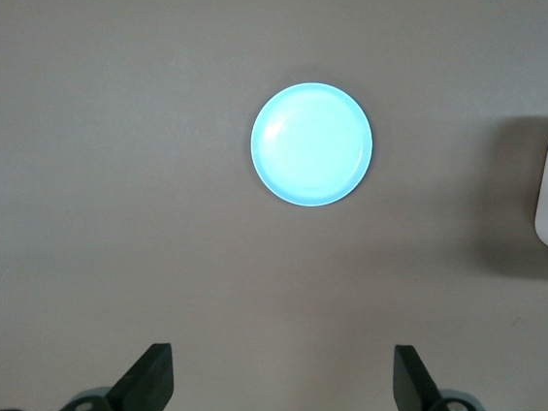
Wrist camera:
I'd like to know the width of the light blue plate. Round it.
About 0.18 m.

